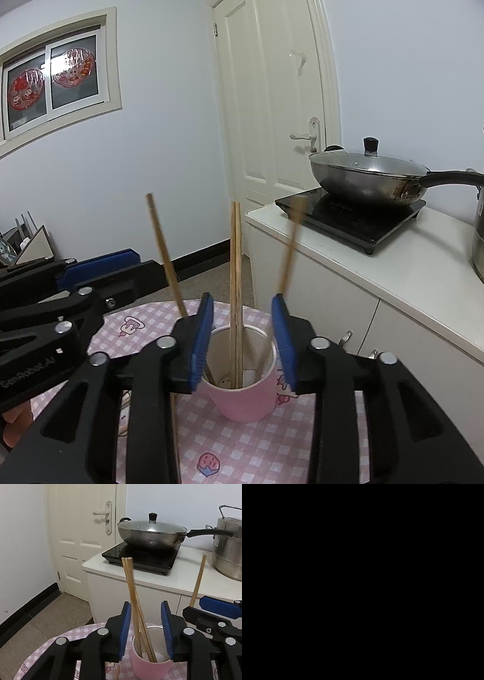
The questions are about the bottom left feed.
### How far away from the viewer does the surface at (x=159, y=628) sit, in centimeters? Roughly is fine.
24

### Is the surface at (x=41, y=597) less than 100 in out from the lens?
Yes.

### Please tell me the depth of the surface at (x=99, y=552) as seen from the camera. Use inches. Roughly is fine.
45

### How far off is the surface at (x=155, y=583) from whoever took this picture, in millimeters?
446

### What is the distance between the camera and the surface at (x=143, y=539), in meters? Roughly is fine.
0.51

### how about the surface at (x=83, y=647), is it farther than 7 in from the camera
No.

